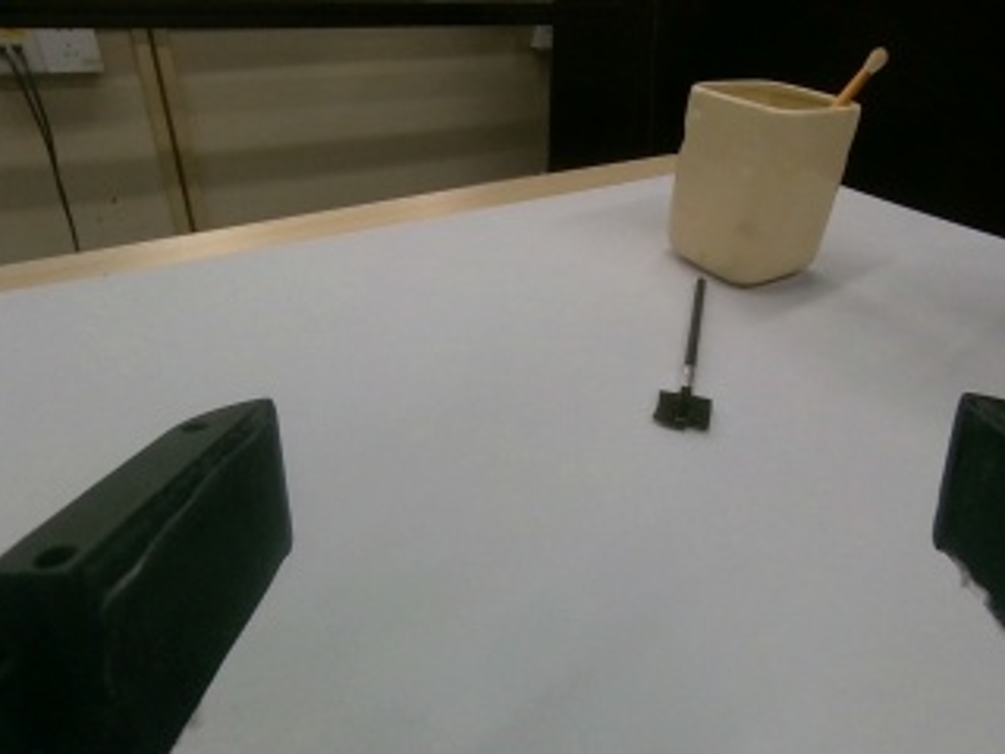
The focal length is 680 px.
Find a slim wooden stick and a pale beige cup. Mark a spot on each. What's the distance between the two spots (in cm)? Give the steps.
Slim wooden stick: pixel (846, 98), depth ≈ 41.5 cm
Pale beige cup: pixel (761, 158), depth ≈ 38.7 cm
Offset across the image ≈ 7.7 cm
Depth offset = 41.5 − 38.7 = 2.8 cm
Straight-line distance = √(offset across the image² + depth offset²) = √(7.7² + 2.8²) = 8.2 cm
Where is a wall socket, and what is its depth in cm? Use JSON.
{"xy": [61, 51], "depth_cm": 114.6}
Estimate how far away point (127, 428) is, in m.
0.28
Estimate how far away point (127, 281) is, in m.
0.38
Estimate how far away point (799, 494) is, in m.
0.28
